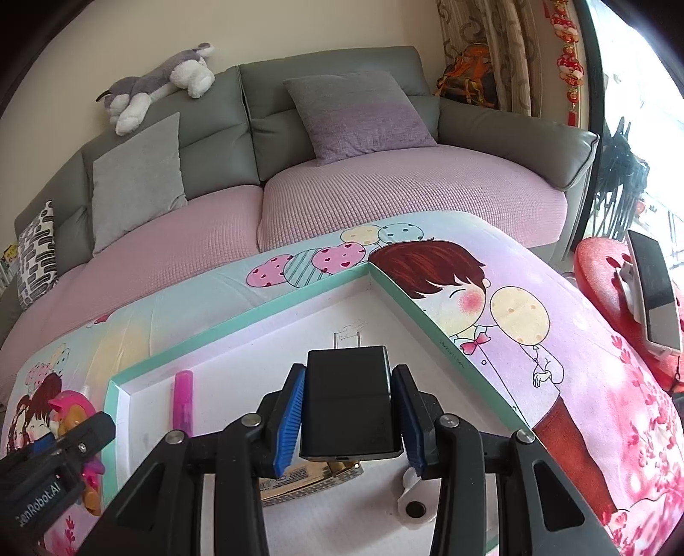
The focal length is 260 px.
Please report the distance between the lens and pixel x=344, y=512.
Answer: approx. 11.8 centimetres
How far is it from pixel x=295, y=317 over to pixel x=516, y=394?
Answer: approx. 19.2 centimetres
Depth of pixel x=516, y=394 from the viewer?
Answer: approx. 14.9 centimetres
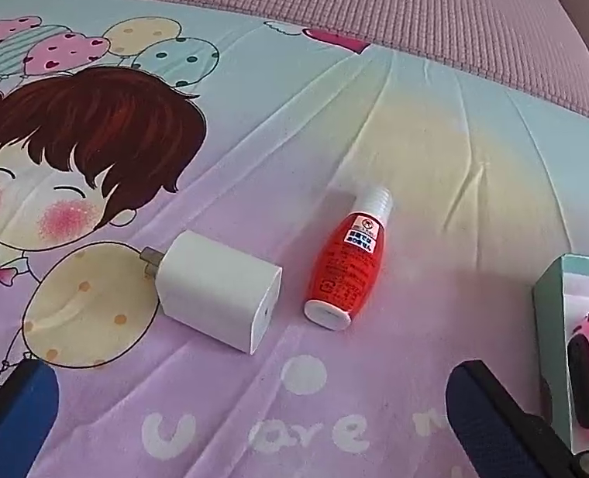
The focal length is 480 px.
Please report the distance between the lens and pixel x=29, y=134.
Answer: approx. 24.3 centimetres
How far is it from pixel x=543, y=160 over to pixel x=464, y=223?
Answer: approx. 9.4 centimetres
Depth of pixel x=383, y=149 from the viewer?
Answer: approx. 26.8 centimetres
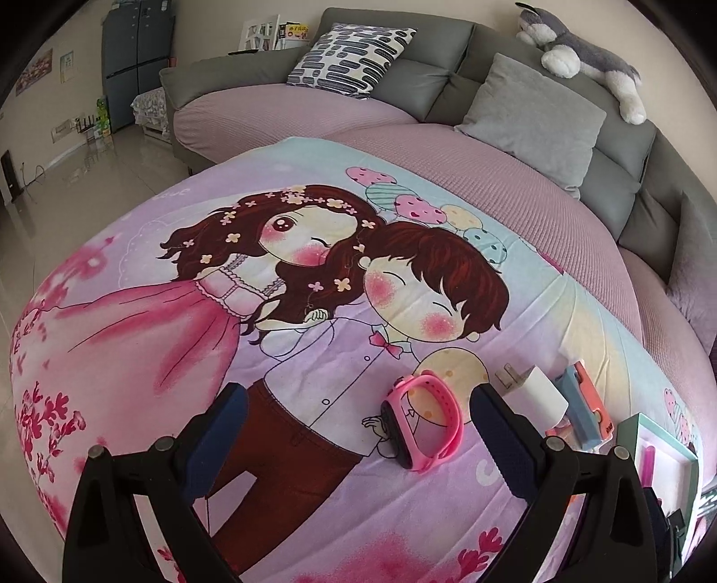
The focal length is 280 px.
Please report the distance between the lens and pixel x=202, y=278.
Answer: approx. 19.8 centimetres
How far is it from pixel x=277, y=157 over to pixel x=286, y=225?
Answer: approx. 16.8 centimetres
Depth of pixel x=286, y=225 from the viewer?
Answer: approx. 24.1 centimetres
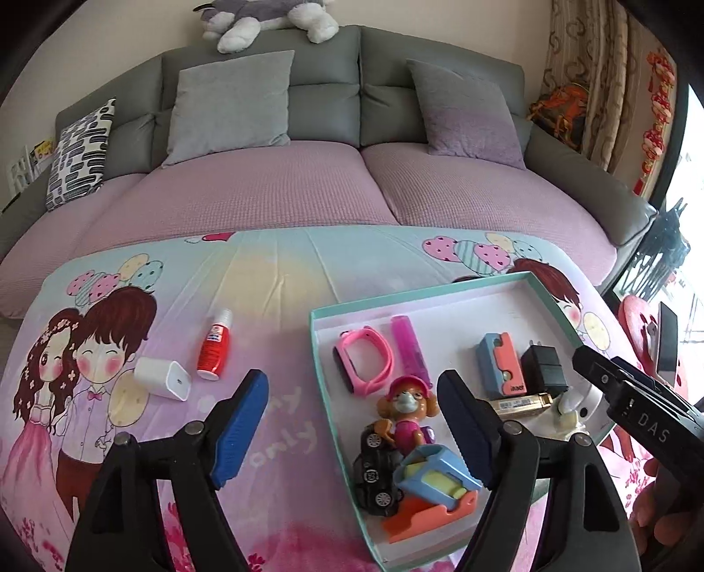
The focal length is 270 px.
Please report the distance between the lens and pixel x=381, y=459.
Answer: approx. 16.0 centimetres
How far is it from pixel x=283, y=150 over to pixel x=553, y=174?
Answer: approx. 97.3 centimetres
Depth of pixel x=410, y=221 from the viewer?
Answer: approx. 47.9 centimetres
